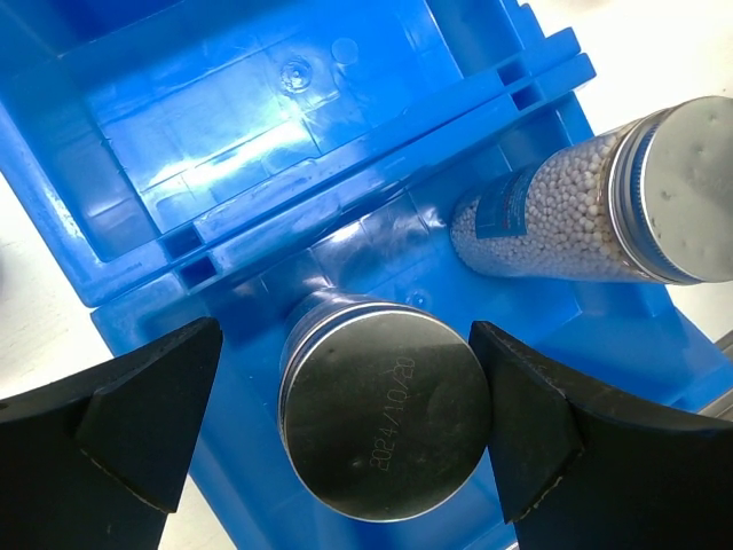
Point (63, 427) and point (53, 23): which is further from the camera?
Point (53, 23), it's more distant.

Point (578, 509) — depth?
I'd estimate 7.4 cm.

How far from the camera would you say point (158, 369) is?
Somewhere near 10.8 cm.

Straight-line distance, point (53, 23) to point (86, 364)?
It's about 17.4 cm.

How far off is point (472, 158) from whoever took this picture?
Maybe 27.9 cm.

